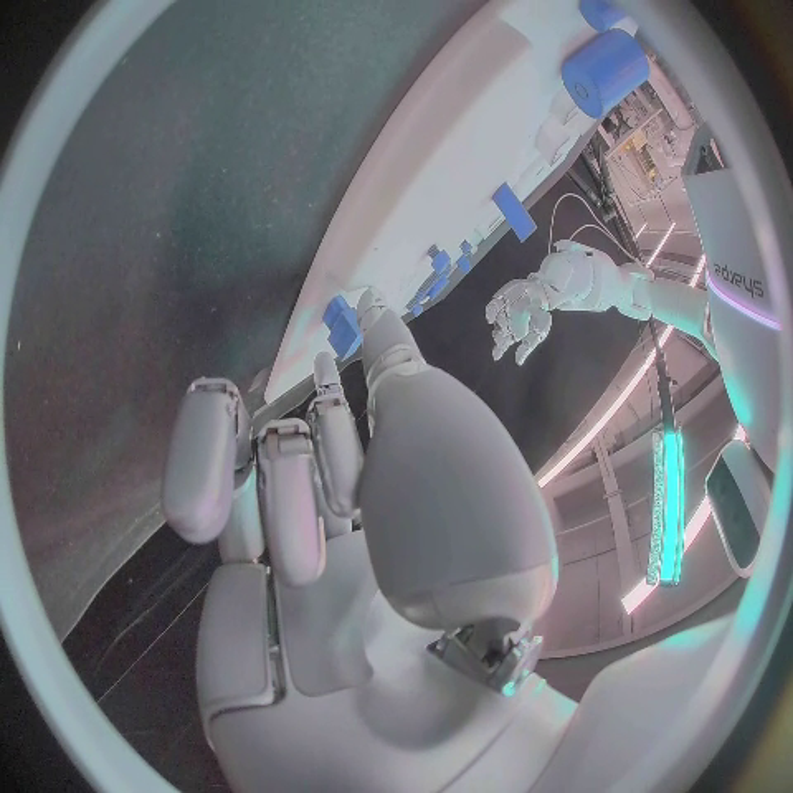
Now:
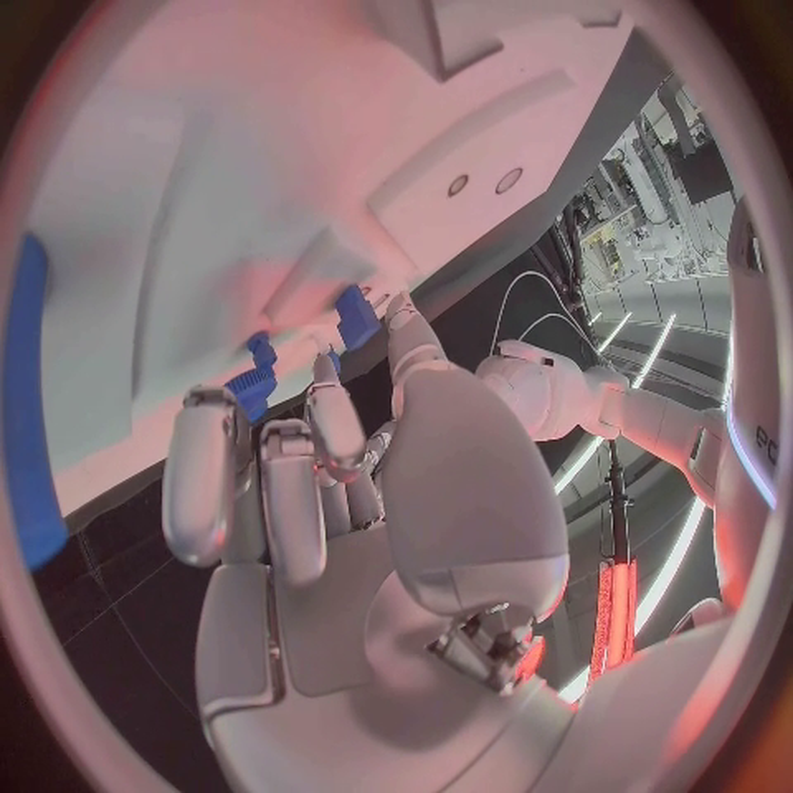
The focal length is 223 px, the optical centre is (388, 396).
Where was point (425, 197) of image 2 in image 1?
[526, 176]
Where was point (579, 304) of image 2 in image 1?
[612, 215]
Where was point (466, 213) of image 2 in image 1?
[535, 175]
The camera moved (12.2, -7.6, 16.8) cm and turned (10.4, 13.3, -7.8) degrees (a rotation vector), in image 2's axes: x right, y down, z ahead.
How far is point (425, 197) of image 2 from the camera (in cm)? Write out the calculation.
Match in image 1: (526, 176)
Lens distortion: too large to triangulate
Depth by eye ≈ 8.8 cm
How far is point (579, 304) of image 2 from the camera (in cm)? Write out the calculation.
Match in image 1: (612, 215)
Lens distortion: too large to triangulate
Depth by eye ≈ 49.7 cm
